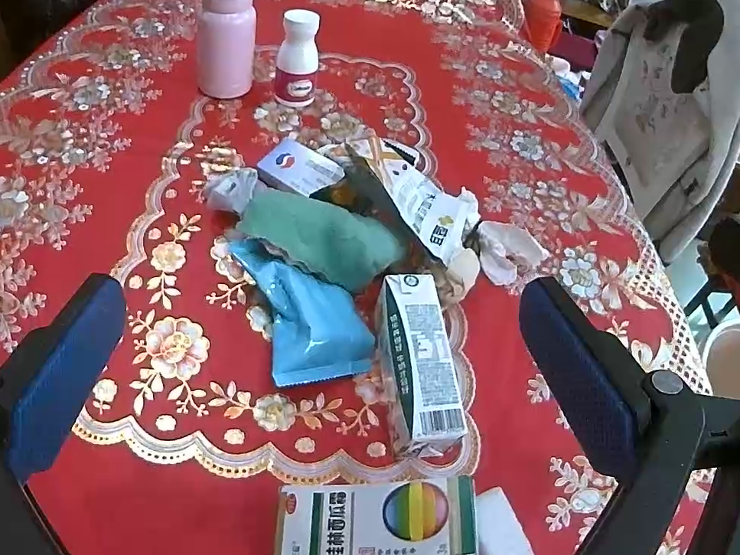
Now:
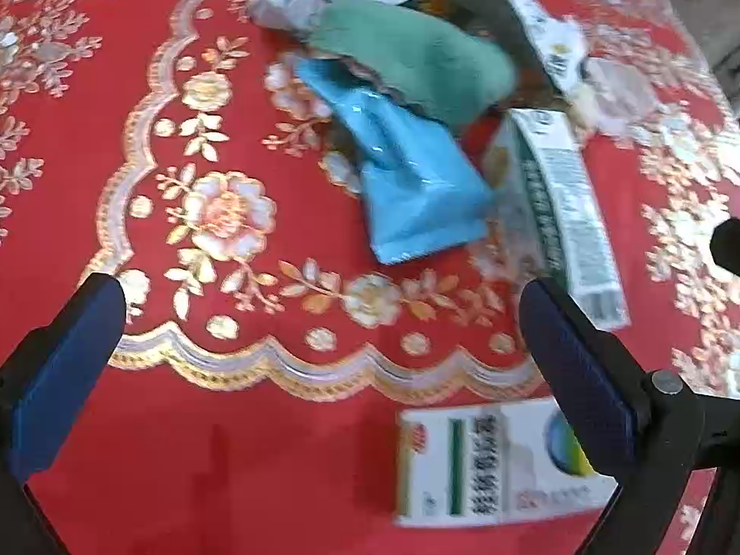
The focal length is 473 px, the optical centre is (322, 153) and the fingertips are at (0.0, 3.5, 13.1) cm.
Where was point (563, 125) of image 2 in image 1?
[432, 285]
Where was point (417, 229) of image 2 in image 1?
[305, 365]
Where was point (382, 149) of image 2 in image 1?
[286, 306]
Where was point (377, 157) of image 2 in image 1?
[283, 312]
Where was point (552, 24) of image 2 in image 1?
[443, 199]
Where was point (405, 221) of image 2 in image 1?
[296, 359]
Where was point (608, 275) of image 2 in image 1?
[450, 398]
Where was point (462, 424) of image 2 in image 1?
[322, 496]
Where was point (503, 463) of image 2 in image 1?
[349, 526]
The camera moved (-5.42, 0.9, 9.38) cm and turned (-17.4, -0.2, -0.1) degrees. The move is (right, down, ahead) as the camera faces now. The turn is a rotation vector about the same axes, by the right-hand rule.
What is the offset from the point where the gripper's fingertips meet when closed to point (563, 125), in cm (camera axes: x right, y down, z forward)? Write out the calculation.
Match in image 1: (432, 285)
Lens distortion: too large to triangulate
Depth by eye ≈ 22.9 cm
Right of the camera ≈ 12.9 cm
Down from the camera ≈ -1.5 cm
From the fingertips = (right, down, depth) − fingertips = (12.9, -1.5, 22.9) − (0.0, 3.5, 13.1) = (12.9, -5.0, 9.8) cm
Between the fingers? no
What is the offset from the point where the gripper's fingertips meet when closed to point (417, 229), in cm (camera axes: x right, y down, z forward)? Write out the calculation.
Match in image 1: (305, 365)
Lens distortion: large, but it mostly cancels out here
Without the rotation = (305, 365) rotated by (17.4, 0.2, 0.1) degrees = (308, 209)
Shift in x = 308 − 417 = -109 px
Pixels from centre = 308 − 322 = -14 px
Depth = (focal length × move right − pixels from centre × move ahead) ÷ shift = (473 × (-5.42) − (-14) × 9.38) ÷ (-109) = (-2563.66 − (-131.32)) ÷ (-109) = -2432.34 ÷ (-109) = 22.3 cm
Right of the camera ≈ 4.6 cm
Down from the camera ≈ 3.7 cm
From the fingertips = (right, down, depth) − fingertips = (4.6, 3.7, 22.3) − (0.0, 3.5, 13.1) = (4.6, 0.2, 9.2) cm
Between the fingers? no
